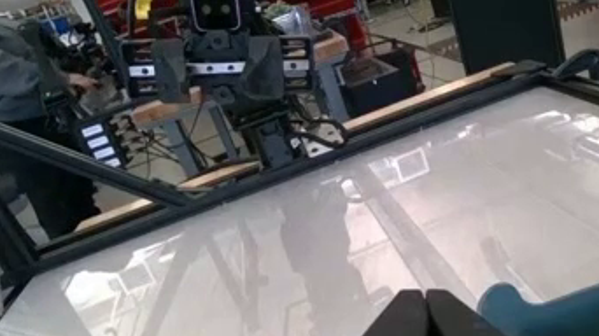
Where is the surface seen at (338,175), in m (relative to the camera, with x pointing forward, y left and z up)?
(0.723, -0.052, -0.011)

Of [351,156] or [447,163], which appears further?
[351,156]

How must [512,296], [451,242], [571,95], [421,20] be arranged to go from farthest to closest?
[421,20] → [571,95] → [451,242] → [512,296]

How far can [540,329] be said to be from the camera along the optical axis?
285 millimetres

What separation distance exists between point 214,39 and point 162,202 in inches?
12.04

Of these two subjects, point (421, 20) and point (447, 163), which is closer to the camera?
point (447, 163)

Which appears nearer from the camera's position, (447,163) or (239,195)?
(447,163)

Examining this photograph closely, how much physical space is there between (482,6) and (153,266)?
214.5 cm

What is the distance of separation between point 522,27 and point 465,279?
88.16 inches

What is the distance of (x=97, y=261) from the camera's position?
74.9cm

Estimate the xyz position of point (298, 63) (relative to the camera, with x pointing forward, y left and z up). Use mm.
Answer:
(606, -1, 107)

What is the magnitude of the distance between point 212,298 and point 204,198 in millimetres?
286

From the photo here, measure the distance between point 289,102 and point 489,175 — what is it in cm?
29.6

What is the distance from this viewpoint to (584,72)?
75.6 centimetres

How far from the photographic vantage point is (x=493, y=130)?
2.218ft

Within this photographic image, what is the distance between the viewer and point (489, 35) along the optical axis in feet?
8.001

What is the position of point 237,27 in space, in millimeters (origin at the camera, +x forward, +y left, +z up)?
(585, 59, 137)

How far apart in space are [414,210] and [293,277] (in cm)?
13.5

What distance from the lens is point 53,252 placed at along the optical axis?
806 millimetres

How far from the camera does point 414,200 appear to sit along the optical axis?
564 mm

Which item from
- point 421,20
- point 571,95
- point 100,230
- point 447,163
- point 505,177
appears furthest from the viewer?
point 421,20

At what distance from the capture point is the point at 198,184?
85.2 centimetres

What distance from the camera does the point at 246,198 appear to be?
0.770 metres
